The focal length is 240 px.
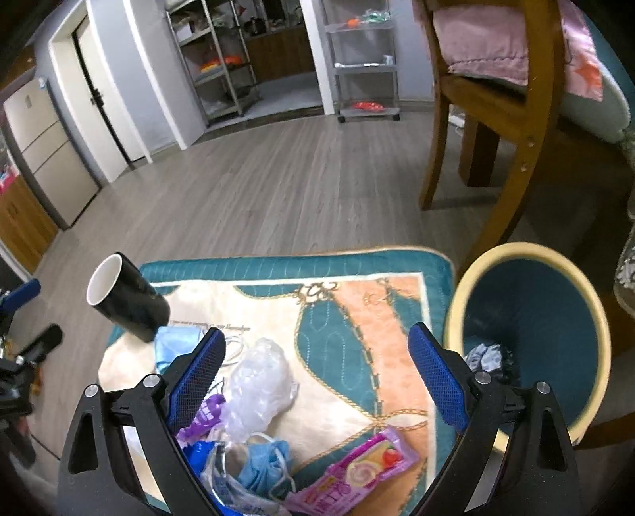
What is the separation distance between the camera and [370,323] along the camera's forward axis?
25.4 cm

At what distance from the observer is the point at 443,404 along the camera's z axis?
70 mm

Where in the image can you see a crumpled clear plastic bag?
(257, 385)

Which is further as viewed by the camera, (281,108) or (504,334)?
(281,108)

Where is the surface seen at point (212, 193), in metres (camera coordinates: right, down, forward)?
(-0.460, -0.301, 0.964)

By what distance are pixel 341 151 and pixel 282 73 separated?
2.552 meters

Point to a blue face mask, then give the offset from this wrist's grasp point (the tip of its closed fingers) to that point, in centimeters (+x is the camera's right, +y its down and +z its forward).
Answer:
(261, 464), offset (-4.4, 11.4, 0.3)

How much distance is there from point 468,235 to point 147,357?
0.770 metres

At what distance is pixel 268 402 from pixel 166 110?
195.0 centimetres

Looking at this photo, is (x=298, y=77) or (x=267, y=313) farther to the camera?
(x=298, y=77)

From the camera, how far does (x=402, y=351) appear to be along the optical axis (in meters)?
0.226

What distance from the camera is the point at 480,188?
2.266ft

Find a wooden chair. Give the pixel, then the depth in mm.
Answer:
[496,119], 240 mm

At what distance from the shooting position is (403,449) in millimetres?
156

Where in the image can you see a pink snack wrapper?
[357, 476]

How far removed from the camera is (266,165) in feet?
3.326

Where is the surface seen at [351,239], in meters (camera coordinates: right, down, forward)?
(0.089, -0.062, 0.653)

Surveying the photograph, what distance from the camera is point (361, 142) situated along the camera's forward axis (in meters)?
1.001

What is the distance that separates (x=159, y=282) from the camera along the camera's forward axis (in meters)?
0.349

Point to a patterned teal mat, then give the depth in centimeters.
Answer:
(401,316), 24.8 centimeters

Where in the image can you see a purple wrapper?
(200, 417)

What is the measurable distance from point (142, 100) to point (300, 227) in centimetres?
175.8

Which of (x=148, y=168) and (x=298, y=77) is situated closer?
(x=148, y=168)
